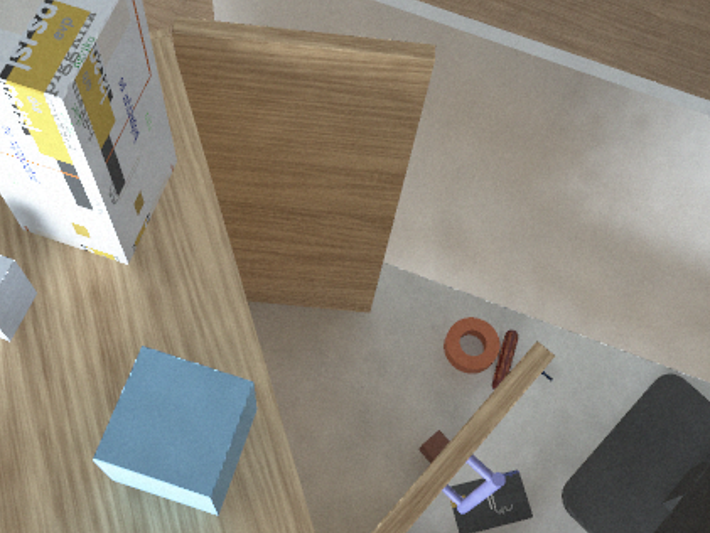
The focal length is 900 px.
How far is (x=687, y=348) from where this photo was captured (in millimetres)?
1535

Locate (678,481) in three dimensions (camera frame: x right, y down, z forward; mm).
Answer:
(368, 244, 1031)

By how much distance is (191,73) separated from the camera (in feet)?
2.14

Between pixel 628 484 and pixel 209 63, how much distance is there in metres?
0.69

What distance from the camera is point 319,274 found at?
98.8 cm

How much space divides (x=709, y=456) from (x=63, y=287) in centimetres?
80.1

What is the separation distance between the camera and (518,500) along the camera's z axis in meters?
1.02

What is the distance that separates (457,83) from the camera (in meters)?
1.11

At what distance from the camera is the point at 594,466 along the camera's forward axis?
103.1 cm

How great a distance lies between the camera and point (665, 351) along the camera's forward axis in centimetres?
157.7

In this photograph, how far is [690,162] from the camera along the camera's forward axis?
42.75 inches

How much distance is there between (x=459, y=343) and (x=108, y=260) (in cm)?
59.8

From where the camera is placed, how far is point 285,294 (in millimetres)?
1054

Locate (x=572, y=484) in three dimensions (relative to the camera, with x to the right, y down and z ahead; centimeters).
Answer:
(24.4, 24.5, 102.1)

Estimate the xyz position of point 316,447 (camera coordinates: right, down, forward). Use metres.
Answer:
(-0.044, 0.204, 1.027)

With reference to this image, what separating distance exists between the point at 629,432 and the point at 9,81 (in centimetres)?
86.0
